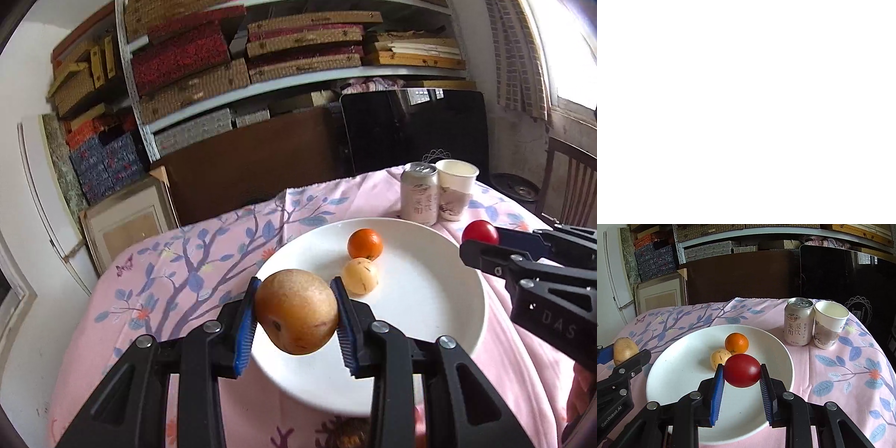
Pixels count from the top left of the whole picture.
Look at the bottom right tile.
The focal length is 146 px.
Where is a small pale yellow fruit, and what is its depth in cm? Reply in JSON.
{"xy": [719, 358], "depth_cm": 24.4}
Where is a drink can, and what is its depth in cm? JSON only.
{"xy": [799, 321], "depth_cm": 26.4}
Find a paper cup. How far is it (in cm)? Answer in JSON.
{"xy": [830, 324], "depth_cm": 23.2}
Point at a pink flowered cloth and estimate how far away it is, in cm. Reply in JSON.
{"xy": [848, 371], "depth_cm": 20.6}
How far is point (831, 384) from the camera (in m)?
0.199
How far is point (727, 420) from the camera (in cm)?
17.8
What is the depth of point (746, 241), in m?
1.001
